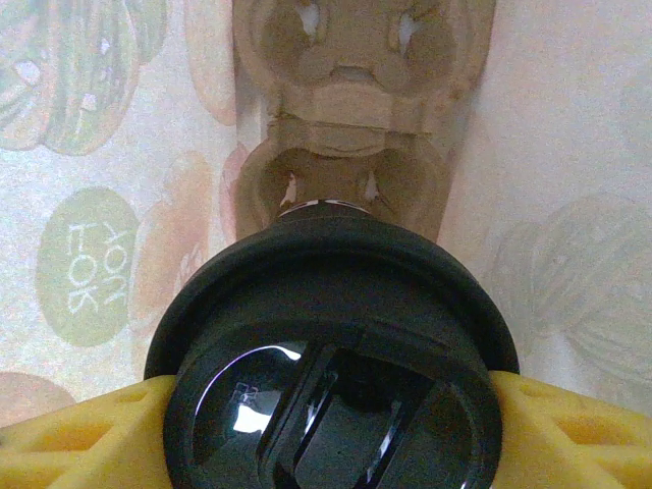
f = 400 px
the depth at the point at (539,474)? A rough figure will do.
Close to 0.07 m.
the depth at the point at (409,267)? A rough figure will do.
Close to 0.08 m.
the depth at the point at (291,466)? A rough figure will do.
Close to 0.08 m.
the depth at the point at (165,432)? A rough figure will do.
Close to 0.08 m.
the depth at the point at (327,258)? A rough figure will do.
Close to 0.08 m.
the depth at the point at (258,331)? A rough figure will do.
Close to 0.07 m.
